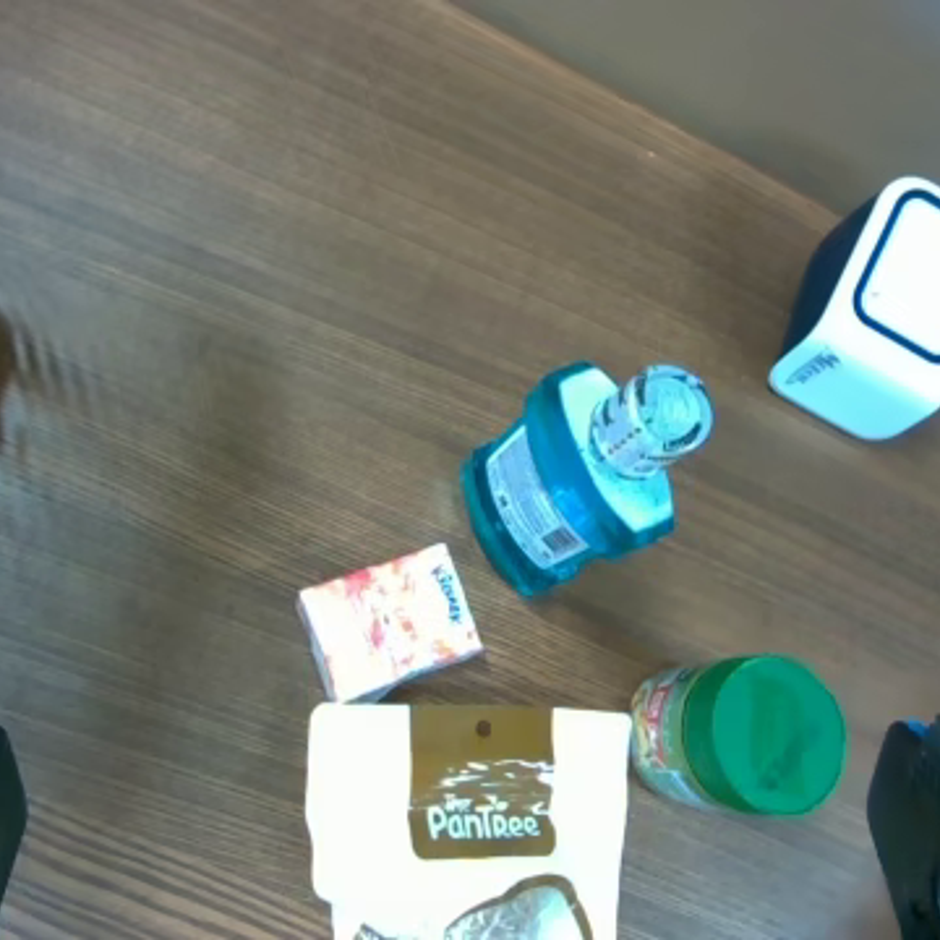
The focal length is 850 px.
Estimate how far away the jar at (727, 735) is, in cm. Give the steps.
Actual size ≈ 9.2 cm
Endpoints: (635, 735), (844, 735)
Apparent size = 844 − 635 = 209 px
Distance from the camera = focal length × actual size / apparent size = 850 × 9.2 / 209 = 37.4 cm
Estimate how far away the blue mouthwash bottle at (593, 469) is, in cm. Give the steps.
Actual size ≈ 7.2 cm
Endpoints: (551, 376), (630, 549)
Apparent size = √((630 − 551)² + (549 − 376)²) = 190 px
Distance from the camera = focal length × actual size / apparent size = 850 × 7.2 / 190 = 32.2 cm
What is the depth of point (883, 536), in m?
0.50
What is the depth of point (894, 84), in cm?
48.9
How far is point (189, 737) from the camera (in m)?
0.37
